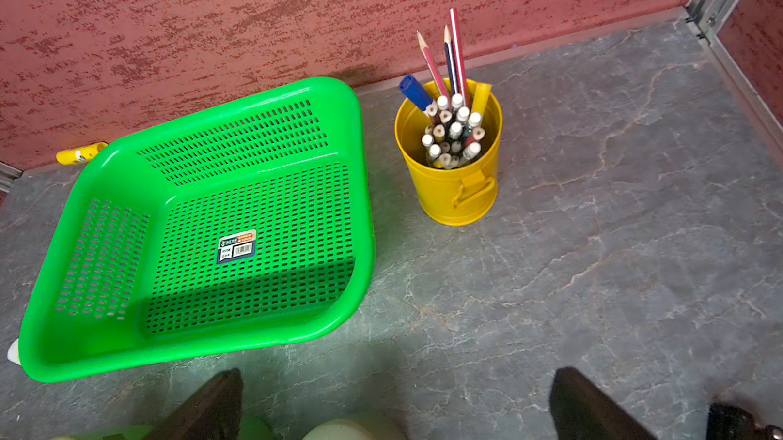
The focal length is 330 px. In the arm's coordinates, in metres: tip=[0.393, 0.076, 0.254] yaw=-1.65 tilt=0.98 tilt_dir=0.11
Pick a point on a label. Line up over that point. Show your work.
Label: pixel (237, 247)
Where the gripper would land: (460, 393)
Gap right in the picture ≈ -0.268 m
Gap up in the picture ≈ 0.151 m
Picture right, in the arm's axes = (cos(yaw), sin(yaw)) = (cos(-1.65), sin(-1.65)) = (-0.079, -0.997)
Picture up, in the arm's axes = (-sin(yaw), cos(yaw)) = (0.997, -0.079)
Move = gap right * picture right + gap up * picture up = -0.268 * (-0.079, -0.997) + 0.151 * (0.997, -0.079) = (0.172, 0.255) m
Target = tip + move = (0.393, 0.076) + (0.172, 0.255) = (0.565, 0.331) m
Length of the move = sqrt(0.172^2 + 0.255^2) = 0.308 m
Lined up before the move (within 0.02 m)? 0.308 >= 0.02, so no
